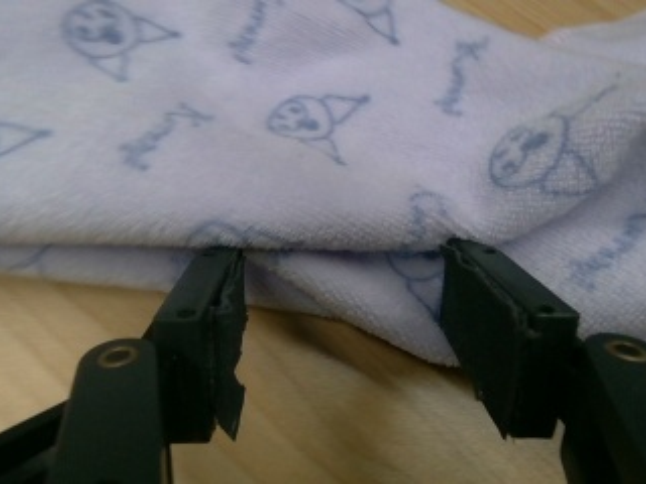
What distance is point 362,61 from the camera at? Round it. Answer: around 6 inches
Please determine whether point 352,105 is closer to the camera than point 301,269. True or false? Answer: false
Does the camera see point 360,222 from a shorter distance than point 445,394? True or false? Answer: true
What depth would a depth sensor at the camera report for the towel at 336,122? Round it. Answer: around 5 inches
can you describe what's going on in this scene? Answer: a pale white-lavender fabric with blue cartoon faces and script lettering lies folded on a light wooden surface. two black gripper fingers reach in from the bottom, open on either side with their tips at the edge of the fabric.
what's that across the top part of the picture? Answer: a pale printed towel or cloth
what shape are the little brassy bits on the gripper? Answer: round, like small rings
